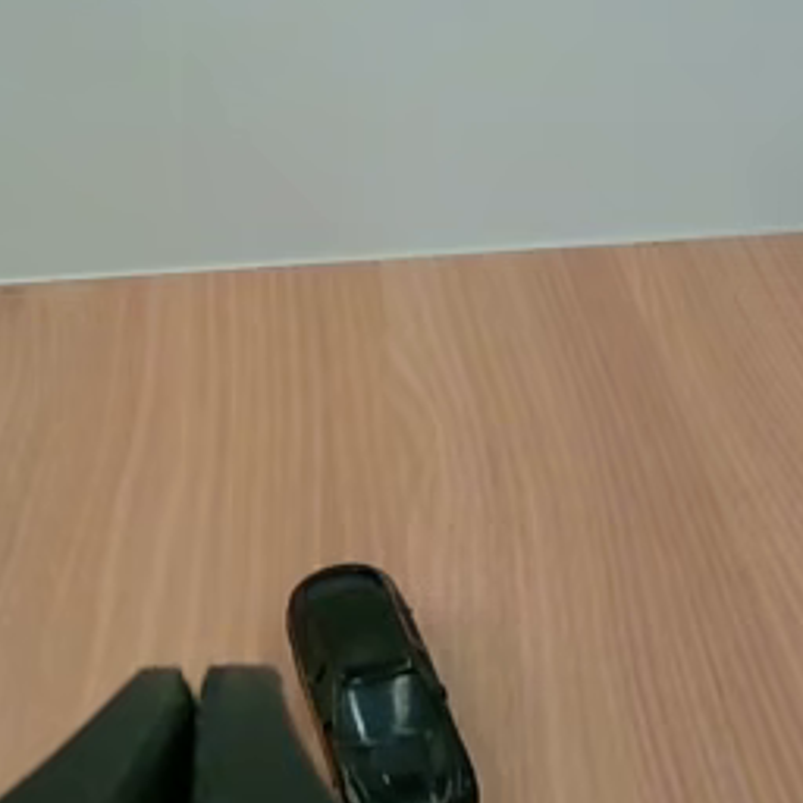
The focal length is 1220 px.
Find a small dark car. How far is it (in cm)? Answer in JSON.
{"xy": [399, 757], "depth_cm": 24.4}
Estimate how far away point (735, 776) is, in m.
0.255
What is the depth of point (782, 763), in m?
0.257
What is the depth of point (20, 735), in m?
0.274
